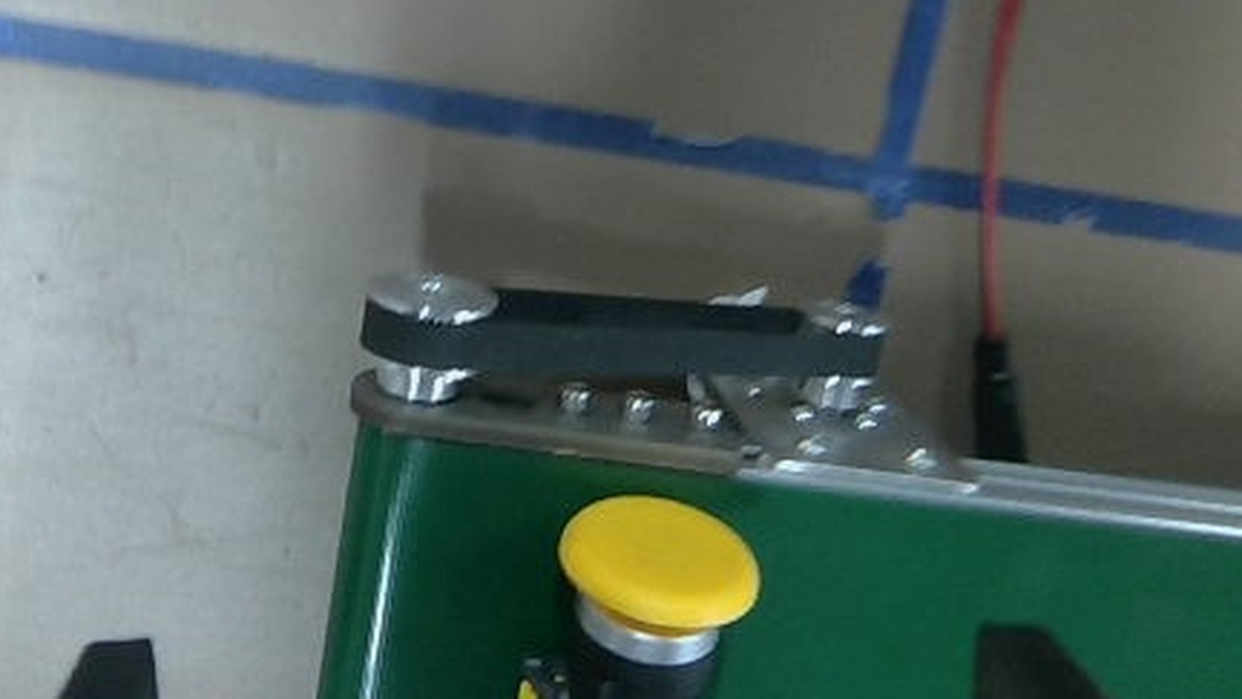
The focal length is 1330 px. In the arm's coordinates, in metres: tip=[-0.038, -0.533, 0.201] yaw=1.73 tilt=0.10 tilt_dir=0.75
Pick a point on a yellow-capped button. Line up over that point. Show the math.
Yellow-capped button: pixel (651, 559)
Going straight down, the gripper lands at: (469, 310)
Gap right in the image ≈ 0.038 m
Gap up in the image ≈ -0.051 m
Image right, in the arm's axes = (cos(yaw), sin(yaw)) = (cos(1.73), sin(1.73)) = (-0.159, 0.987)
Image up, in the arm's axes = (-sin(yaw), cos(yaw)) = (-0.987, -0.159)
Move = gap right × image right + gap up × image up = 0.038 × (-0.159, 0.987) + (-0.051) × (-0.987, -0.159) = (0.044, 0.046) m
Goal = tip + move = (-0.038, -0.533) + (0.044, 0.046) = (0.006, -0.487) m
Distance to move = √(0.044² + 0.046²) = 0.064 m
Lined up already (within 0.02 m)? 0.064 ≥ 0.02, so no
